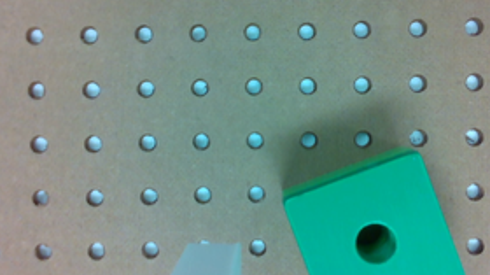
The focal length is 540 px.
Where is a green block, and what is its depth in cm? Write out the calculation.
Location: (368, 223)
Edge pixels: (307, 264), (442, 214)
Size in the image = √((442 − 307)² + (264 − 214)²) = 144 px
True size ≈ 5.8 cm
Distance from the camera = focal length × true size ÷ size in the image = 540 × 5.8 ÷ 144 = 21.8 cm
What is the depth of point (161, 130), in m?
0.251
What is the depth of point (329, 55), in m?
0.248
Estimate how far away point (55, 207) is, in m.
0.253
